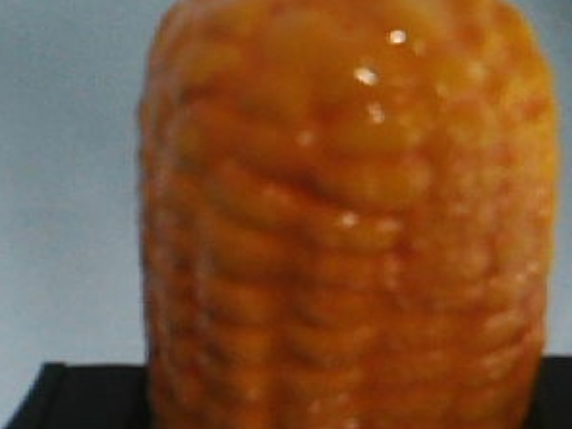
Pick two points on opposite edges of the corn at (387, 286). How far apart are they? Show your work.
True span ≈ 4.2 cm
Opposite edges: (145, 286), (547, 286)
Apparent span = 547 - 145 = 402 px
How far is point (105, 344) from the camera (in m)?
0.174
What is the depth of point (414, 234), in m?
0.087
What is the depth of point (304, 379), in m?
0.090
